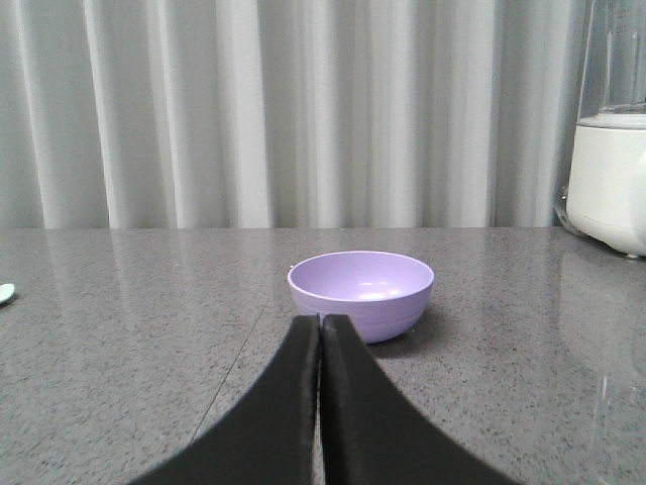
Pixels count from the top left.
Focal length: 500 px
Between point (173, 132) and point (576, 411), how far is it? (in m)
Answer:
0.727 metres
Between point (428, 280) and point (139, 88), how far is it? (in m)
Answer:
0.657 metres
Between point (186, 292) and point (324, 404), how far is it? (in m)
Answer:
0.519 metres
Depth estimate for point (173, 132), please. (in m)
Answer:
0.859 metres
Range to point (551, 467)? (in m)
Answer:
0.301 metres
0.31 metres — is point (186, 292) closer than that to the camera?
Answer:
No
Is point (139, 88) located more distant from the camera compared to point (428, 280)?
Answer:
Yes
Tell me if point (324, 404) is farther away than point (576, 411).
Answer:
No
